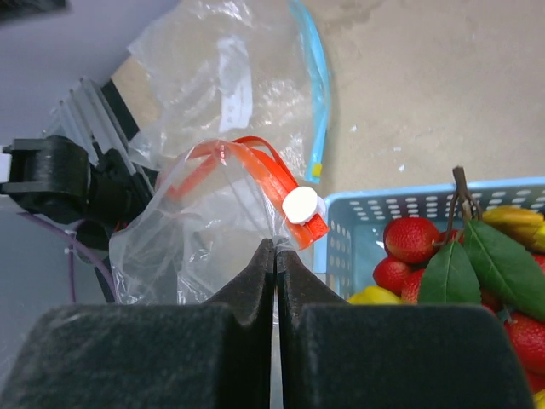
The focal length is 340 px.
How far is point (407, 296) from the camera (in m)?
0.24
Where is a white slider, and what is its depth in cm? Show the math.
Pixel: (301, 204)
Edge pixels: (283, 212), (321, 197)
Size in the image = √((321 - 283)² + (212 - 197)²) = 41 px
Physical size ≈ 1.5 cm
Depth = focal length × physical size / size in the image = 340 × 1.5 / 41 = 12.4 cm
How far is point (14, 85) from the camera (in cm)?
56.1
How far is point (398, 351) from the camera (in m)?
0.03
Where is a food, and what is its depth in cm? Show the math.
Pixel: (390, 273)
Edge pixels: (384, 288), (398, 260)
Size in the image = √((398 - 384)² + (288 - 260)²) = 31 px
Physical size ≈ 2.6 cm
Depth = focal length × physical size / size in the image = 340 × 2.6 / 31 = 28.5 cm
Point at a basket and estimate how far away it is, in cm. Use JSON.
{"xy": [349, 253], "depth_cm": 32.1}
